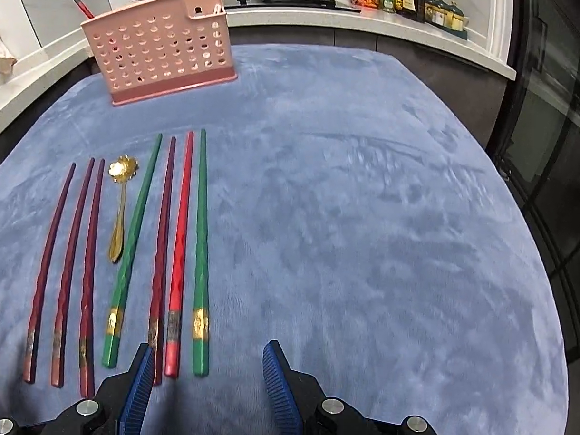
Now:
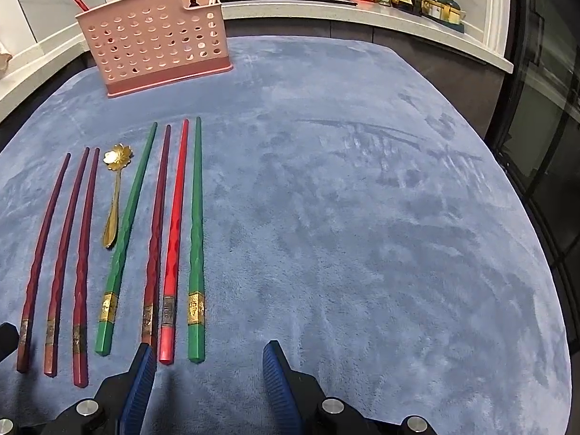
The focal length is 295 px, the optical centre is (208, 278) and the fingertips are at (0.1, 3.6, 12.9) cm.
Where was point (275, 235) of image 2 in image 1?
[278, 251]
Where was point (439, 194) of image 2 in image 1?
[441, 209]
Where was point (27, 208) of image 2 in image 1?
[32, 218]
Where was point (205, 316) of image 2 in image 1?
[209, 332]
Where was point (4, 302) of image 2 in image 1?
[10, 312]
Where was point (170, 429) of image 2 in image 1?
out of view
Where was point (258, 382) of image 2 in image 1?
[260, 396]
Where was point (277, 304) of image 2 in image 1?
[279, 320]
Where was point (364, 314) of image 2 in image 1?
[364, 331]
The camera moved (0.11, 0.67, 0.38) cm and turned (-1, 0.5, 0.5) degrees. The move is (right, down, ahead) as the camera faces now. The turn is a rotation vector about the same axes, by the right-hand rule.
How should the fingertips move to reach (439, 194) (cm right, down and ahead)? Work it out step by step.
Same point in image 1: (441, 209)
Lens distortion: too large to triangulate
Depth by eye ~ 17.8 cm
Right of the camera ~ 18.8 cm
Down from the camera ~ -6.8 cm
Offset = (right, down, depth) - fingertips = (18.8, -6.8, 17.8) - (0.1, 3.6, 12.9) = (18.7, -10.4, 4.9) cm
Between the fingers? no
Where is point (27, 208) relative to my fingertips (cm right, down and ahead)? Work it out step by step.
Same point in image 1: (32, 218)
Lens distortion: too large to triangulate
Depth by eye ~ 25.8 cm
Right of the camera ~ -18.7 cm
Down from the camera ~ -7.2 cm
Offset = (right, down, depth) - fingertips = (-18.7, -7.2, 25.8) - (0.1, 3.6, 12.9) = (-18.8, -10.8, 12.9) cm
Between the fingers? no
